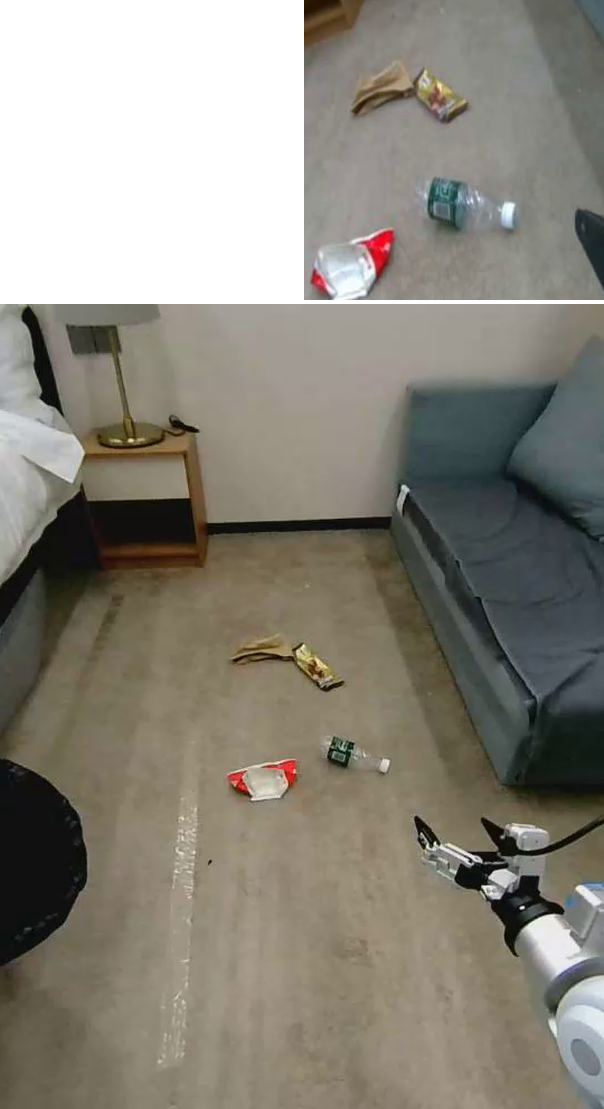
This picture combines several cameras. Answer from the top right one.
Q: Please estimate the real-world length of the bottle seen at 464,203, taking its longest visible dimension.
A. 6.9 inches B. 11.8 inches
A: A.
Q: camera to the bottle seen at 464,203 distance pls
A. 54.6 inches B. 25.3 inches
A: B.
